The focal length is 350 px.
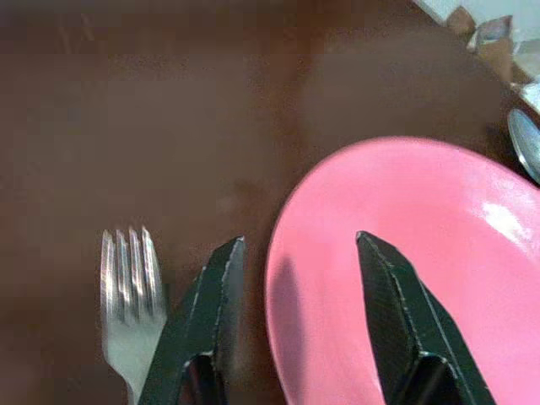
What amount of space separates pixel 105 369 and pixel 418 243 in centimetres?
16.7

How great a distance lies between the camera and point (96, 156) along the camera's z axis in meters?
0.18

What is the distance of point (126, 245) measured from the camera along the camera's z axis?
149mm

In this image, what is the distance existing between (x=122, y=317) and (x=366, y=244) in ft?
0.30

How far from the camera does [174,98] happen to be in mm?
216

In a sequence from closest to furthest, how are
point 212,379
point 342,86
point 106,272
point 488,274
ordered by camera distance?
point 212,379 < point 106,272 < point 488,274 < point 342,86

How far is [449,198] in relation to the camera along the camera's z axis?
21.7 centimetres

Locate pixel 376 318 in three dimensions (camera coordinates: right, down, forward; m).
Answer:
(0.026, 0.029, 0.086)

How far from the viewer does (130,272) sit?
0.453 feet

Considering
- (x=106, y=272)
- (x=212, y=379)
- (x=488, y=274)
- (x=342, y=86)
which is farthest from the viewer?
(x=342, y=86)

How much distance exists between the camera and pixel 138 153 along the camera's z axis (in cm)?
18.6

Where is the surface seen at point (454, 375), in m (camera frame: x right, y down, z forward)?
(0.034, 0.032, 0.063)

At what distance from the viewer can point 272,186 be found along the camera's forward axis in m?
0.20

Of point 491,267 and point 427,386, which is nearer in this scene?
point 427,386

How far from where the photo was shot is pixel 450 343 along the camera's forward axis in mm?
68

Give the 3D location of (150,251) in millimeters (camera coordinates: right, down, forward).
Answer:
(-52, 22, 147)

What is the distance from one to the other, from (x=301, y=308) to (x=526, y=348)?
5.06 inches

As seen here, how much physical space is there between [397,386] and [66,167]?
17.1 cm

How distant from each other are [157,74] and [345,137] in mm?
133

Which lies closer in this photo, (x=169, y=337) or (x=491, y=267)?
(x=169, y=337)

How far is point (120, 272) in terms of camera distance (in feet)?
0.45

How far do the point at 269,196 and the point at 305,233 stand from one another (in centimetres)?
3.7

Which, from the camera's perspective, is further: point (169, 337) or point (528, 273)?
point (528, 273)
